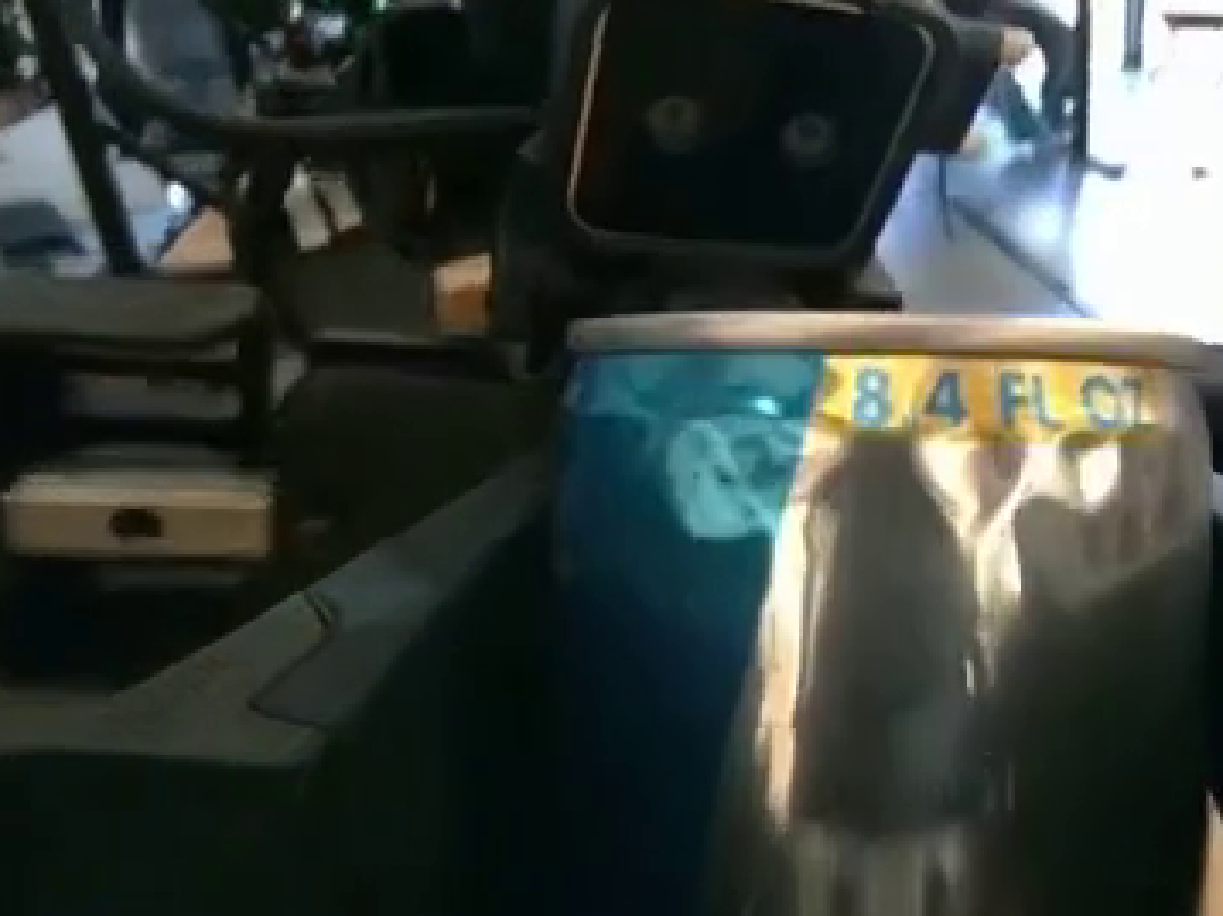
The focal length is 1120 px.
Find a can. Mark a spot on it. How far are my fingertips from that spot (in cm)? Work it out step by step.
Where the fingertips would meet: at (879, 516), depth: about 10.9 cm
Can: at (886, 497), depth: about 7.9 cm
Forward = object depth - fingertip depth = 7.9 - 10.9 = -3.0 cm
Right of the fingertips: about -0.2 cm
Down from the fingertips: about -0.6 cm
Distance = sqrt(forward^2 + right^2 + down^2) = sqrt((-3.0)^2 + (-0.2)^2 + (-0.6)^2) = 3.1 cm
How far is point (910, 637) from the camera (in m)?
0.077
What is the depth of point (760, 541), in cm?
7.9
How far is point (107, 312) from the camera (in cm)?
13.2
